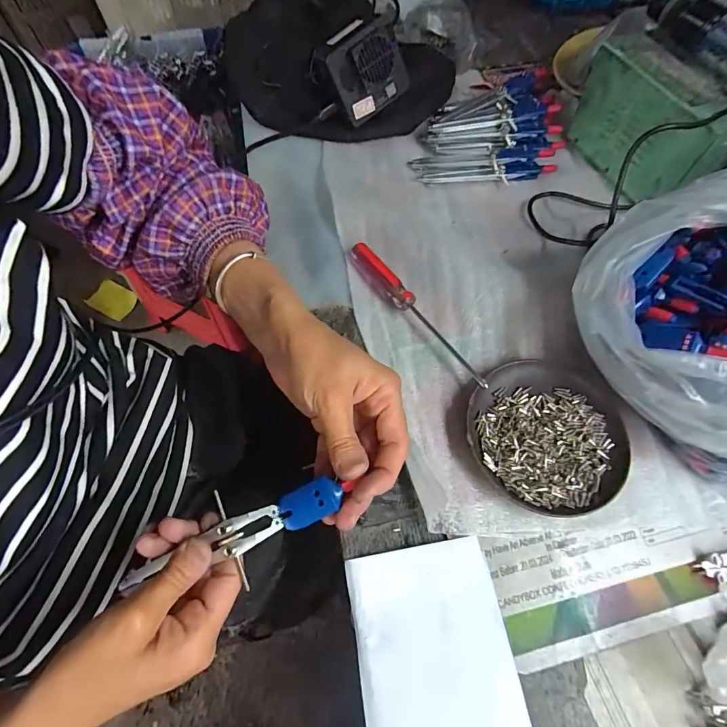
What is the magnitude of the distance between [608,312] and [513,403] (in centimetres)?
9.4

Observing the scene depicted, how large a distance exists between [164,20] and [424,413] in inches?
48.44

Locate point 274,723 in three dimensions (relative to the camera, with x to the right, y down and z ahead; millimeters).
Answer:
(-157, 640, 716)

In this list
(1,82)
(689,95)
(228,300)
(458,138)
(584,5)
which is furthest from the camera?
(584,5)

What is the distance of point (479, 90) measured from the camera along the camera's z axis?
53.5cm

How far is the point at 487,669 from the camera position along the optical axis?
24.8 cm

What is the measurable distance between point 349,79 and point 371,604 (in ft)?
1.604

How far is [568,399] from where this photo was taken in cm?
32.3

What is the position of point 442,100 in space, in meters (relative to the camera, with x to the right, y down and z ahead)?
(0.098, -0.326, 0.499)

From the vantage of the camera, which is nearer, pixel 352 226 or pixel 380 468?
pixel 380 468

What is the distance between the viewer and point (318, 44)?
462mm

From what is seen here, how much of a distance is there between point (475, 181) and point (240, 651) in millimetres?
891

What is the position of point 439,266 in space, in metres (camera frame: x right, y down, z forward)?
(0.069, -0.089, 0.369)

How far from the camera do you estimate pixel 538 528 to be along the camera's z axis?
28.6cm

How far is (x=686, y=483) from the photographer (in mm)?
301

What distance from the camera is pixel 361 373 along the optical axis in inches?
10.08

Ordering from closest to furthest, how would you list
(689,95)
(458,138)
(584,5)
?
1. (689,95)
2. (458,138)
3. (584,5)

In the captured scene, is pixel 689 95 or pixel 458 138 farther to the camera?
pixel 458 138

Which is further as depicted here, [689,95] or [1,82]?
[689,95]

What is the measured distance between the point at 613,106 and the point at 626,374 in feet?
1.042

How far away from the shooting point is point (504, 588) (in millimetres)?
271

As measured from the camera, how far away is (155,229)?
293 millimetres

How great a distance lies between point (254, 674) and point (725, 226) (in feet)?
3.084
